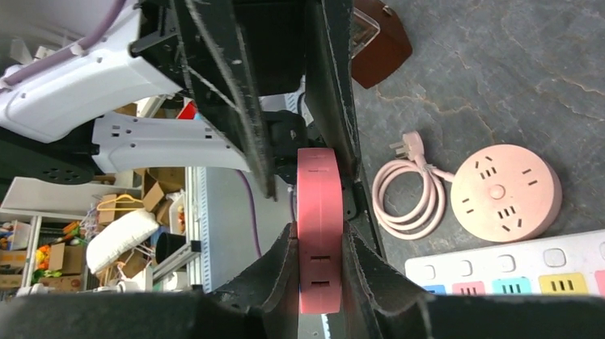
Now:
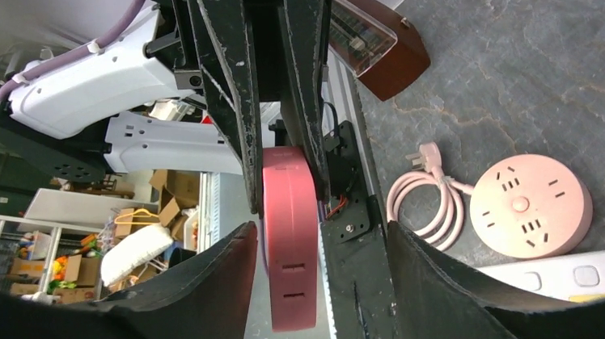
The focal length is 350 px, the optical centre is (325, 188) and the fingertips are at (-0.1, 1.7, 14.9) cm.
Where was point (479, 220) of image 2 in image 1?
[459, 207]
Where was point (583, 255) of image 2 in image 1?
[552, 238]
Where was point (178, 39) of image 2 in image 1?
[164, 37]
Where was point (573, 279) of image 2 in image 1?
[543, 261]
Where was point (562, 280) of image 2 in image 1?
[533, 261]
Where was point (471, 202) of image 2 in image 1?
[452, 190]
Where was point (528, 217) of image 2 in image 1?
[504, 204]
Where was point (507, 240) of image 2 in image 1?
[485, 226]
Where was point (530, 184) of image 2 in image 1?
[505, 172]
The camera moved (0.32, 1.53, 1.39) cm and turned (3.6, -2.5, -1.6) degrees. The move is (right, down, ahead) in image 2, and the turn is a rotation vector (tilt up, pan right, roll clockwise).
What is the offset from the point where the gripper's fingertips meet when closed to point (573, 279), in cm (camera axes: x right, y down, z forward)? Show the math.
Same point in image 1: (543, 261)
Lens distortion: small
With the camera's turn undone = (543, 261) rotated by (-3.6, 2.5, 1.6) degrees = (566, 293)
Parallax in y = 293 - 279 = 14 px
Pixels from centre = 293 - 188 = 105 px
Depth = (focal length * move down - pixels from centre * move ahead) / parallax = (350 * 1.53 - 105 * 1.39) / 14 = (535.5 - 145.95) / 14 = 389.55 / 14 = 27.8 cm
Right of the camera ≈ 20.0 cm
Down from the camera ≈ 7.4 cm
Offset = (right, down, depth) - fingertips = (20.0, 7.4, 27.8) - (-0.1, 1.7, 14.9) = (20.1, 5.7, 12.9) cm
If I closed now, would that point be between the fingertips? no
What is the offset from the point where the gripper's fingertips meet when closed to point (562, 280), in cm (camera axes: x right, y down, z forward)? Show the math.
Same point in image 1: (533, 261)
Lens distortion: small
With the camera's turn undone = (533, 261) rotated by (-3.6, 2.5, 1.6) degrees = (555, 293)
Parallax in y = 293 - 280 = 13 px
Pixels from centre = 293 - 188 = 105 px
Depth = (focal length * move down - pixels from centre * move ahead) / parallax = (350 * 1.53 - 105 * 1.39) / 13 = (535.5 - 145.95) / 13 = 389.55 / 13 = 30.0 cm
Right of the camera ≈ 20.6 cm
Down from the camera ≈ 8.0 cm
Offset = (right, down, depth) - fingertips = (20.6, 8.0, 30.0) - (-0.1, 1.7, 14.9) = (20.7, 6.3, 15.1) cm
If I closed now, would that point be between the fingertips? no
